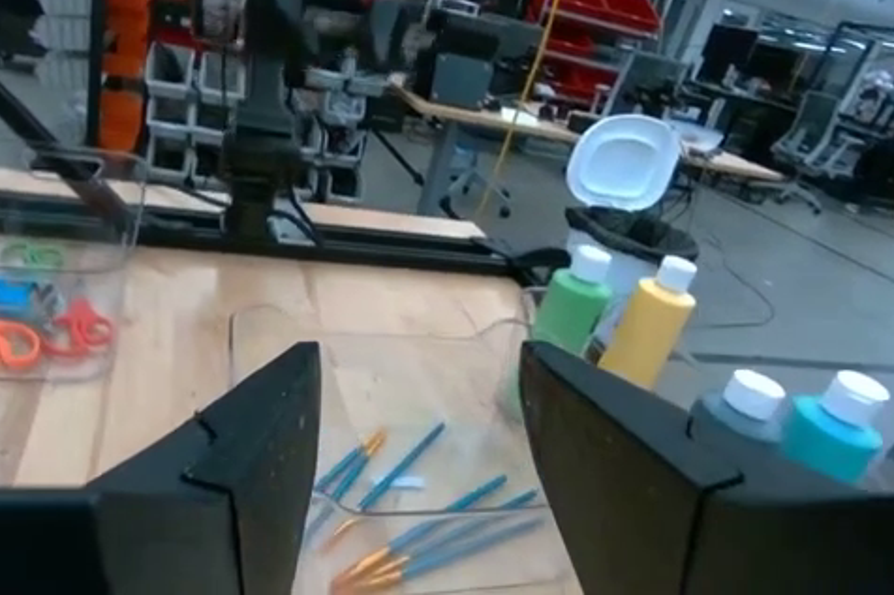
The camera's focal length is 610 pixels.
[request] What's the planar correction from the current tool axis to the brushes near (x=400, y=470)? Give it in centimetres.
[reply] Right: 2.0 cm; down: 25.6 cm.
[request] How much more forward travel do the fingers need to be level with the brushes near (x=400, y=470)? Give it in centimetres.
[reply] 27.9 cm.
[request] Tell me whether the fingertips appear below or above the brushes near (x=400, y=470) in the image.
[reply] Above.
